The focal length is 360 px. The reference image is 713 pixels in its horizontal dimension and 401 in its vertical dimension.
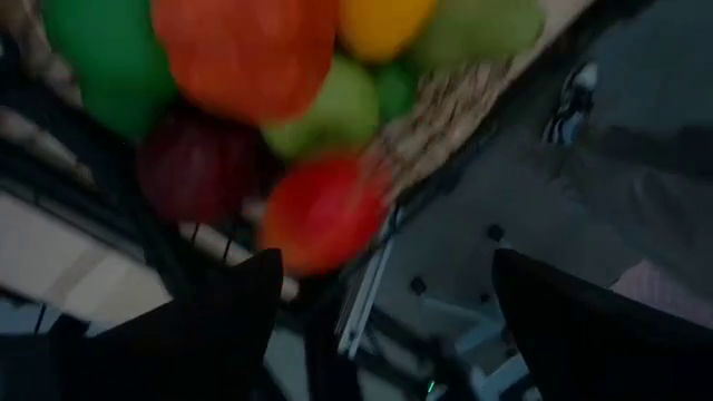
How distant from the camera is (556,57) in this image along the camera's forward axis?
1.132 feet

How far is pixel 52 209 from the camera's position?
29.9cm

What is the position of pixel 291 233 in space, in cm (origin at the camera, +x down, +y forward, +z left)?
(1.6, 19.1, 3.6)

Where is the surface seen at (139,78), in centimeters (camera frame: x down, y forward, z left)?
(-5.4, 15.3, 9.4)

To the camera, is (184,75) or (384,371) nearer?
(184,75)

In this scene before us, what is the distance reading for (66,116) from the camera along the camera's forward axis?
0.887 feet

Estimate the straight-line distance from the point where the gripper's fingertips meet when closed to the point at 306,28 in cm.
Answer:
9.0

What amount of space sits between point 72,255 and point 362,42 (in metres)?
0.329

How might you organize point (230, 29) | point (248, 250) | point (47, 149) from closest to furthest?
point (230, 29)
point (47, 149)
point (248, 250)

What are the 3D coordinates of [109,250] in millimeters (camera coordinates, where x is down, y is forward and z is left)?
(43, 332, 232)

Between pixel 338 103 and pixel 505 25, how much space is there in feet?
0.349

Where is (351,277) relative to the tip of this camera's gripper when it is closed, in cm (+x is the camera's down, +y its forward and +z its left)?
(5.4, 24.4, 1.7)

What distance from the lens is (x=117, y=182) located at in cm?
26.4

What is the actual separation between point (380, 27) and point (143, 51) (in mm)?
105

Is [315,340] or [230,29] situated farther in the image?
[315,340]

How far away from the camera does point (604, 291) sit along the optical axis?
0.247ft

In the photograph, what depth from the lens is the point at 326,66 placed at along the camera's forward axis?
0.152 meters

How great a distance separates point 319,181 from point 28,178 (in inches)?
10.22

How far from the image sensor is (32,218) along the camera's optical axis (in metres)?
0.302

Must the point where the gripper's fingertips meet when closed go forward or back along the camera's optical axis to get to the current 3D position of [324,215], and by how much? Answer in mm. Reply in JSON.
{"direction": "forward", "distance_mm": 74}

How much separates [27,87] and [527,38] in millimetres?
337

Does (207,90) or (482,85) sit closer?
(207,90)

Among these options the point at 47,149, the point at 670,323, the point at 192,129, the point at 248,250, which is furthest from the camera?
the point at 248,250

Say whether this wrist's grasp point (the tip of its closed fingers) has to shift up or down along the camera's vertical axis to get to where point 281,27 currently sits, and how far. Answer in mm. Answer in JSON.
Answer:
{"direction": "up", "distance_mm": 80}

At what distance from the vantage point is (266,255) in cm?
9.7

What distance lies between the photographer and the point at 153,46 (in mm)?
147

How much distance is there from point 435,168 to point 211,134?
0.232 metres
